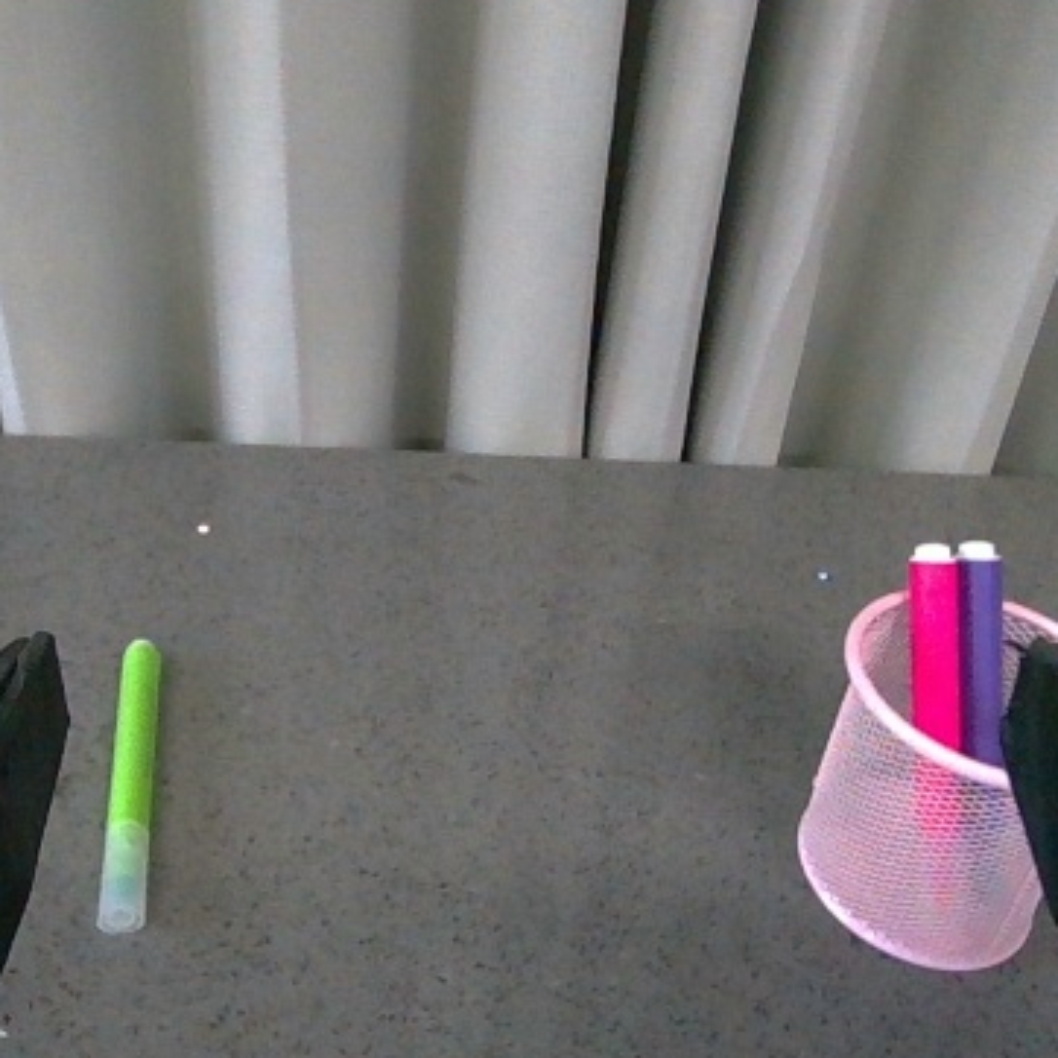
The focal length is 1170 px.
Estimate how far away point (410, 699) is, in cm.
49.4
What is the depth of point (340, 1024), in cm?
36.6
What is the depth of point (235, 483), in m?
0.63
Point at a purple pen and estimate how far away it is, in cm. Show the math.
Position in the image: (980, 568)
Endpoints: (978, 541), (984, 760)
Size in pixels = sqrt((984 - 978)^2 + (760 - 541)^2) = 219 px
Actual size: about 6.9 cm
Depth = focal length * actual size / size in pixels = 1170 * 6.9 / 219 = 36.9 cm
